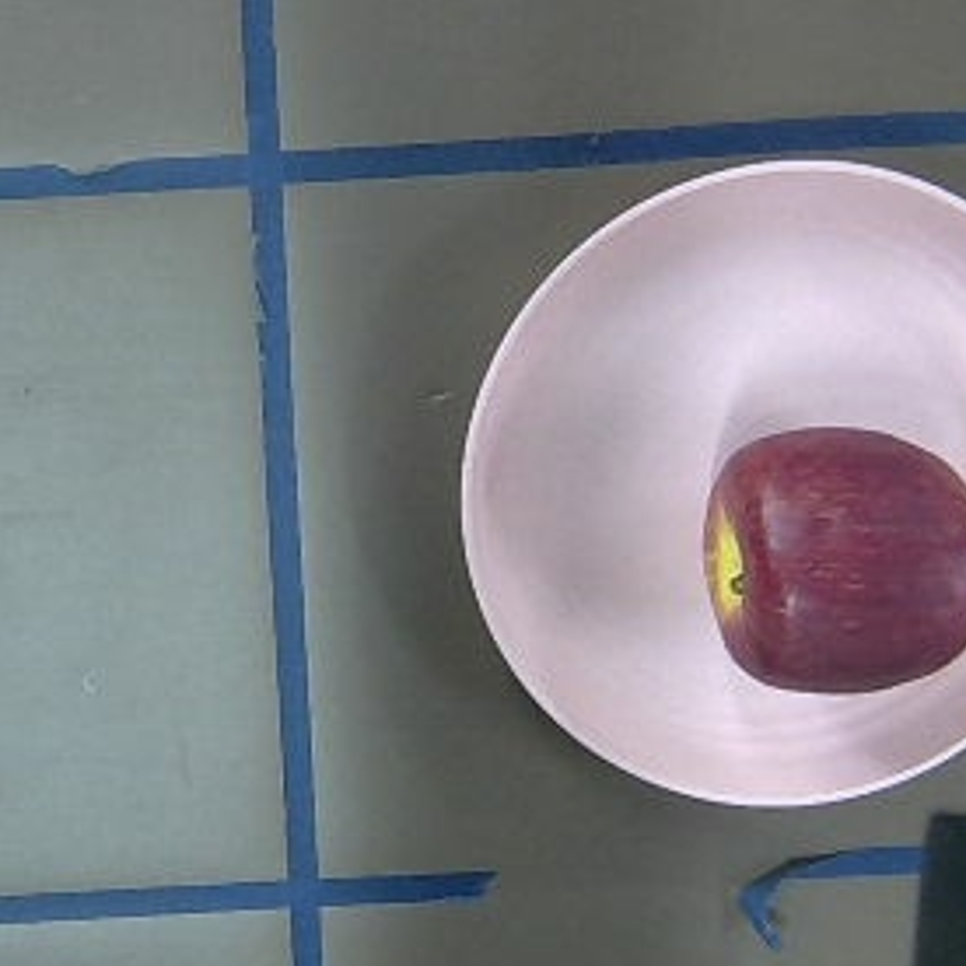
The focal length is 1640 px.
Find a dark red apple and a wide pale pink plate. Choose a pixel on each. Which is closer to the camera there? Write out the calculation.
Dark red apple: pixel (845, 558), depth ≈ 44.1 cm
Wide pale pink plate: pixel (628, 649), depth ≈ 51.7 cm
Comparison: 44.1 < 51.7
Closer to the camera: dark red apple
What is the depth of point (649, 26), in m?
0.492
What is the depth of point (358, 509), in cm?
51.9
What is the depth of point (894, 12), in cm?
49.2
